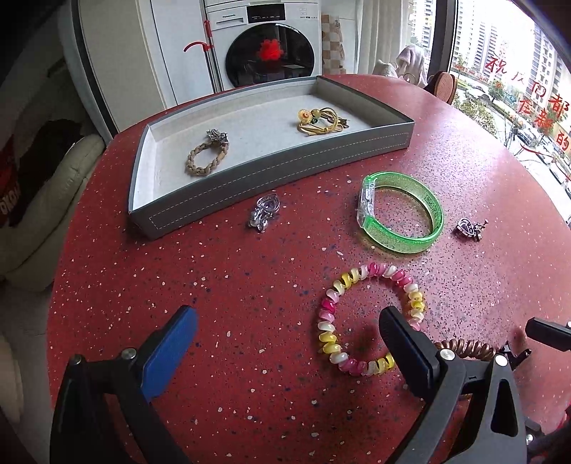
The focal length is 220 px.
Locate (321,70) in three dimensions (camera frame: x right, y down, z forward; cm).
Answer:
(20.5, -106.1, 102.8)

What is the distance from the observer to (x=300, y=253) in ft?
0.488

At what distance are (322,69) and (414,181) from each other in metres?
1.365

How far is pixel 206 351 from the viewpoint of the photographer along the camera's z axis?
0.115 meters

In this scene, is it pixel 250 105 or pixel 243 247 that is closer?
pixel 243 247

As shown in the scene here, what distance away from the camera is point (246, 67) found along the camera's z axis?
0.892 metres

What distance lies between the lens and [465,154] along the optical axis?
219 millimetres

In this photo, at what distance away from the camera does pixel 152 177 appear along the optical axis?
0.693 ft

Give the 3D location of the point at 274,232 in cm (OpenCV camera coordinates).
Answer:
(-1.0, -0.8, 16.0)

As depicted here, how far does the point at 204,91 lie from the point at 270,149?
45.68 inches

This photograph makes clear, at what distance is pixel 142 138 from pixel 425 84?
3.528ft

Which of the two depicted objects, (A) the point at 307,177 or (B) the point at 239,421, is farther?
(A) the point at 307,177

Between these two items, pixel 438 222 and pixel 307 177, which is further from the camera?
pixel 307 177

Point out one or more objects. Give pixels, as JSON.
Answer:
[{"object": "spiral bracelet", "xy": [371, 321]}]

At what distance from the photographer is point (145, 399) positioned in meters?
0.044

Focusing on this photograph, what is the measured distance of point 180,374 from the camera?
0.107 m

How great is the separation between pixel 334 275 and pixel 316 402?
80 millimetres

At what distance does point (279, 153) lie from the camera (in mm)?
156
